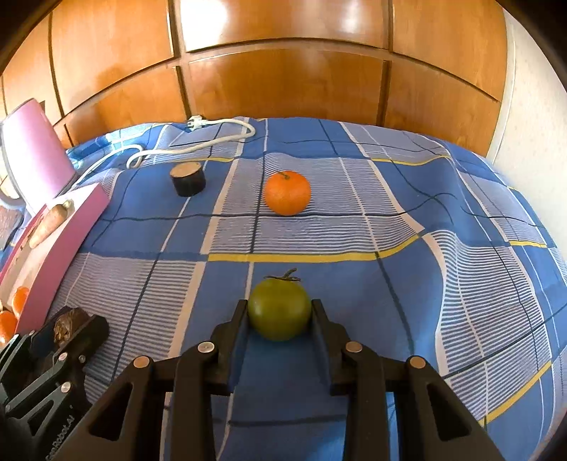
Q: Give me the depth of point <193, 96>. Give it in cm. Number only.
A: 32.9
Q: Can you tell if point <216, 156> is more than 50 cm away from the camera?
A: Nope.
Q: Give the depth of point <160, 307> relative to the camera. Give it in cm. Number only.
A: 13.0
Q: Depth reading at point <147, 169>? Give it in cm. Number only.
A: 24.2
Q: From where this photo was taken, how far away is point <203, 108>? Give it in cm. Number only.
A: 35.1
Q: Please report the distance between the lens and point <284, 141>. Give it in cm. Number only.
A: 28.1
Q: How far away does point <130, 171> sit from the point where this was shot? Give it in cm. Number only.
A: 24.0
